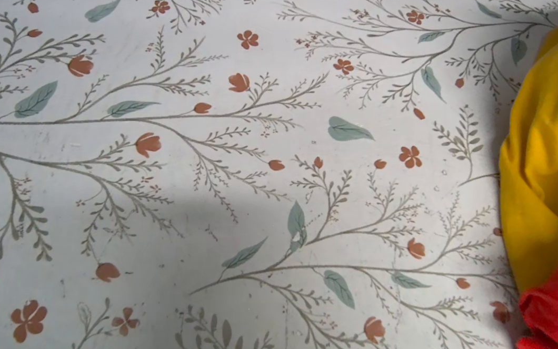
Could you estimate how far pixel x=273, y=220 is from the camera? Roughly is fine. around 208 mm
Given 82 mm, is pixel x=251, y=262 nearer the camera than that? Answer yes or no. no
What's the distance from my viewpoint to pixel x=262, y=23? Roughly is fine. around 276 mm
dist pixel x=251, y=262 to pixel x=262, y=23? Roughly is fine. around 174 mm
How far from the camera would you say pixel x=469, y=323 is? Roughly is fine. around 198 mm
closer one? pixel x=462, y=34 / pixel x=345, y=341 pixel x=345, y=341
Not the pixel distance, the real one: how far is pixel x=462, y=34 from pixel x=273, y=220? Roughly is fine. around 229 mm
What depth does the camera see pixel x=401, y=57 at? Roughly is fine. around 281 mm
